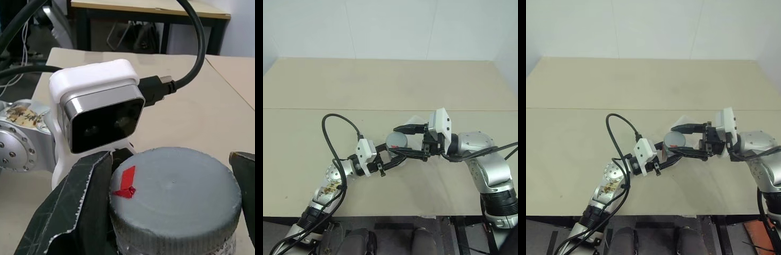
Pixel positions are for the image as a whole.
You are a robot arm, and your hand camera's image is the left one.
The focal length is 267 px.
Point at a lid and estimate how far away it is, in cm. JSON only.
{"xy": [175, 194], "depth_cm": 8.8}
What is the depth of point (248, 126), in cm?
44.3
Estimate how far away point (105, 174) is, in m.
0.092
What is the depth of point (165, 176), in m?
0.094
